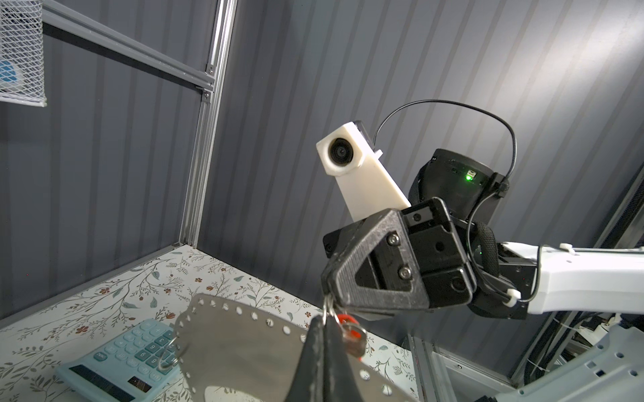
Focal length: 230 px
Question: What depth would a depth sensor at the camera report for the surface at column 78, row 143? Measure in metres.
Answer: 0.405

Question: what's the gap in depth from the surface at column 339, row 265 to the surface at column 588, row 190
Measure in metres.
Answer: 0.371

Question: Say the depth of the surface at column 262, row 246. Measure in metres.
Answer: 0.698

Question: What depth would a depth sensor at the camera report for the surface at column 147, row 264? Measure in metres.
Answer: 0.572

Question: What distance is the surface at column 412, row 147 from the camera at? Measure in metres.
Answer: 0.551

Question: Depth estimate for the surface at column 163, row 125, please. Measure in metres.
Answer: 0.550

